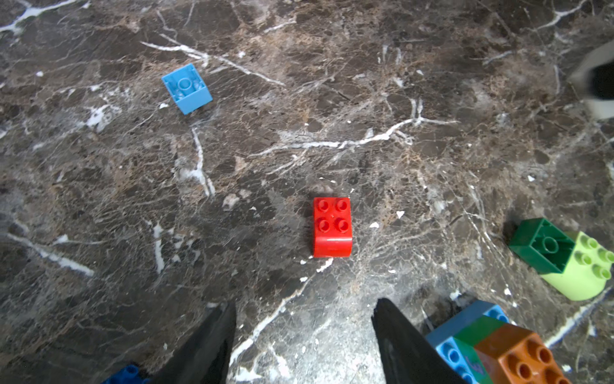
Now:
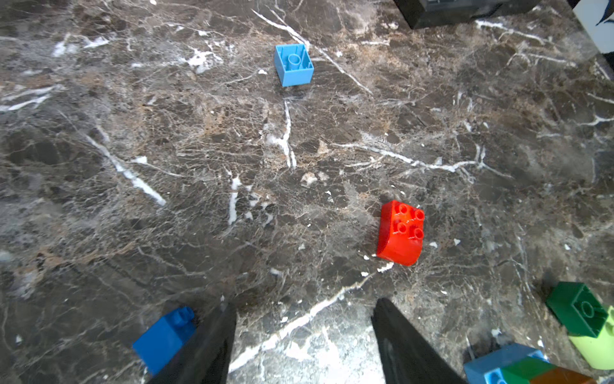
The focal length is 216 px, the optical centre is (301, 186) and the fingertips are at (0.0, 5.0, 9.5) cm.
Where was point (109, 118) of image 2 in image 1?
[24, 209]
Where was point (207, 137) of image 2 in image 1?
[121, 194]
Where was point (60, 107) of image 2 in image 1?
out of view
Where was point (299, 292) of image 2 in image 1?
[239, 317]
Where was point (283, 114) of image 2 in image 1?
[193, 143]
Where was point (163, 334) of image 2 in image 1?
out of view
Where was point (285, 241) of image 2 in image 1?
[216, 272]
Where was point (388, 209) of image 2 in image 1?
[313, 208]
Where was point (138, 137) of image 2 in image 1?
[55, 217]
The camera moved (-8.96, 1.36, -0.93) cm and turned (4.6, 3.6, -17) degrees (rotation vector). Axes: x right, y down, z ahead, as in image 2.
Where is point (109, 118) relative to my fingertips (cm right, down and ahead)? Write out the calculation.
Same point in image 1: (24, 209)
Lens distortion: small
Without the rotation = (24, 209) rotated by (-4.6, -3.6, 17) degrees = (-10, 138)
Shift in x = -10 − 109 = -119 px
Pixels from centre = -10 − 301 = -311 px
Depth = (focal length × move right − pixels from centre × move ahead) ÷ shift = (216 × (-8.96) − (-311) × (-0.93)) ÷ (-119) = (-1935.36 − 289.23) ÷ (-119) = -2224.59 ÷ (-119) = 18.7 cm
Right of the camera ≈ -16.7 cm
Down from the camera ≈ -5.5 cm
From the fingertips = (right, down, depth) − fingertips = (-16.7, -5.5, 18.7) − (0.0, 5.0, 9.5) = (-16.7, -10.5, 9.2) cm
Would closing now pinch that exact spot? no
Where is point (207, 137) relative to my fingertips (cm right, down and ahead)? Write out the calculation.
Same point in image 1: (121, 194)
Lens distortion: small
Without the rotation = (121, 194) rotated by (-4.6, -3.6, 17) degrees = (101, 154)
Shift in x = 101 − 207 = -106 px
Pixels from centre = 101 − 301 = -200 px
Depth = (focal length × move right − pixels from centre × move ahead) ÷ shift = (216 × (-8.96) − (-200) × (-0.93)) ÷ (-106) = (-1935.36 − 186) ÷ (-106) = -2121.36 ÷ (-106) = 20.0 cm
Right of the camera ≈ -8.8 cm
Down from the camera ≈ -4.3 cm
From the fingertips = (right, down, depth) − fingertips = (-8.8, -4.3, 20.0) − (0.0, 5.0, 9.5) = (-8.8, -9.3, 10.5) cm
Would closing now pinch that exact spot? no
